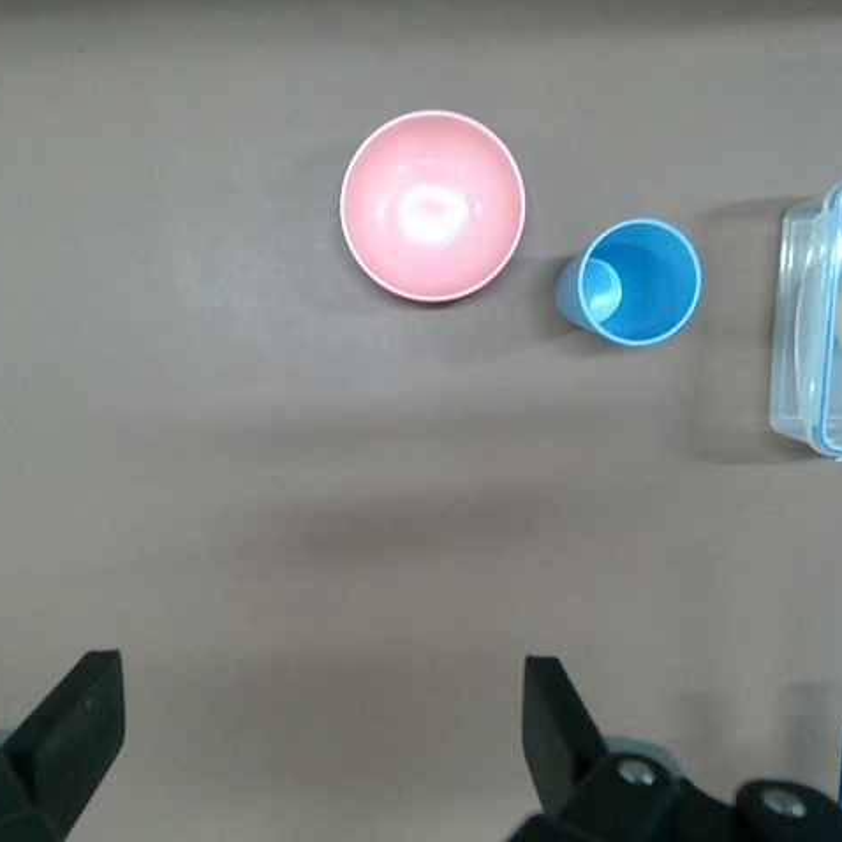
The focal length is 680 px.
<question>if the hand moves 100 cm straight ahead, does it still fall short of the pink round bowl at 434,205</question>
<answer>No.</answer>
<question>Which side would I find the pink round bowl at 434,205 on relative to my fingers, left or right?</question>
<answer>From what I can see, right.</answer>
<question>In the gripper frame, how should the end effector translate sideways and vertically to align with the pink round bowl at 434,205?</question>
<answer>The gripper should go 6.1 cm right and 18.5 cm up.</answer>
